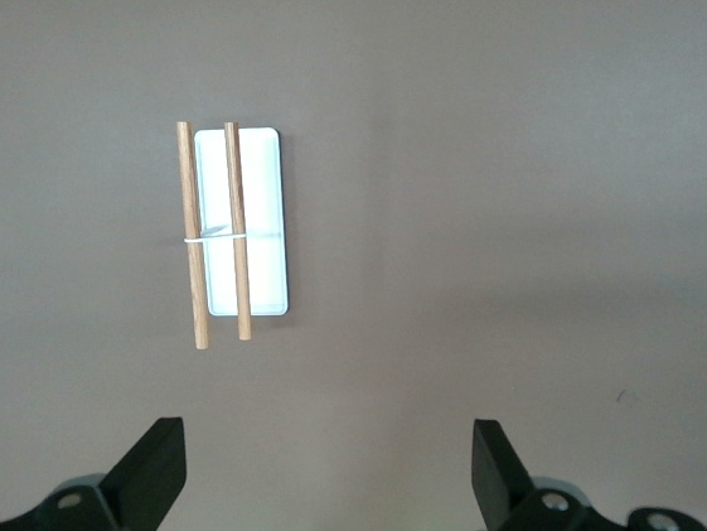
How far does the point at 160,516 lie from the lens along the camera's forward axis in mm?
134

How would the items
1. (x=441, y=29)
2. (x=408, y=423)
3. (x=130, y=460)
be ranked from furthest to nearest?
(x=408, y=423), (x=441, y=29), (x=130, y=460)

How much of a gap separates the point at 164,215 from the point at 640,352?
65.7 cm

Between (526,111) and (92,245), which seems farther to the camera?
(92,245)

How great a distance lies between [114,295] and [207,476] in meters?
0.29

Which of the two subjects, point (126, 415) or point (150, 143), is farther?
point (126, 415)

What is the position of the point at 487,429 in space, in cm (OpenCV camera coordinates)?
(3.8, 4.7, 13.9)

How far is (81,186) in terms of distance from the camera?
2.099 feet

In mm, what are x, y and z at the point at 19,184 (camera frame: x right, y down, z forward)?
(-440, -106, 643)

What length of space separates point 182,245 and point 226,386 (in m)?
0.20

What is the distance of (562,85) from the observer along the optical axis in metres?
0.59

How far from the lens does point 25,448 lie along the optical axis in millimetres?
708

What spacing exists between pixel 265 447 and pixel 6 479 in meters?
0.39

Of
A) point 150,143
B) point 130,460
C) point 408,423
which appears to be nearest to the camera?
point 130,460

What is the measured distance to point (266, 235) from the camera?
0.63 m

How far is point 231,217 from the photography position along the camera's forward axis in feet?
1.89

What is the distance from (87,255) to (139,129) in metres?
0.18

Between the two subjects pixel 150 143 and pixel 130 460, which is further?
pixel 150 143

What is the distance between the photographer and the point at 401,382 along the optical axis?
66.6 centimetres

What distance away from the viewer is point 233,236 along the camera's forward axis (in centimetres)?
57.9

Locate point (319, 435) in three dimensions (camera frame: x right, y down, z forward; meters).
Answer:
(-0.048, 0.238, 0.684)

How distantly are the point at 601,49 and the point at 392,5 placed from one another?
259mm

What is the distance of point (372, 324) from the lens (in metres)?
0.65
